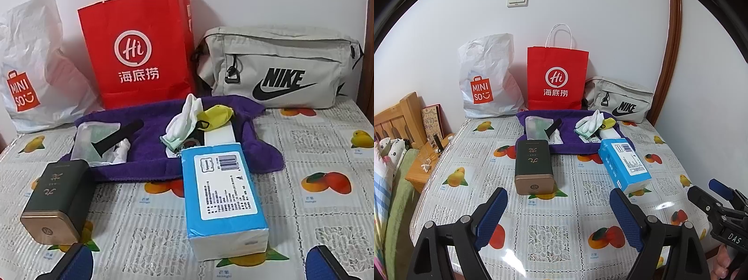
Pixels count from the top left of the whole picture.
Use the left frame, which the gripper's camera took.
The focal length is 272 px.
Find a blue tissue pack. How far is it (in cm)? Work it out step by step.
Location: (222, 197)
Edge pixels: (185, 205), (257, 197)
Size in the image = √((257 − 185)² + (205 − 197)²) = 72 px
True size ≈ 8.6 cm
Depth = focal length × true size ÷ size in the image = 272 × 8.6 ÷ 72 = 32.5 cm
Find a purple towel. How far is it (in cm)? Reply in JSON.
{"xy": [150, 136], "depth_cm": 53.1}
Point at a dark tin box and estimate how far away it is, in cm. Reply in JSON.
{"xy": [60, 202], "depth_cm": 32.9}
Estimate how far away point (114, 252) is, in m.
0.338
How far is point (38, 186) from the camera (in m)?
0.358
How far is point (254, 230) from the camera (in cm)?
28.5
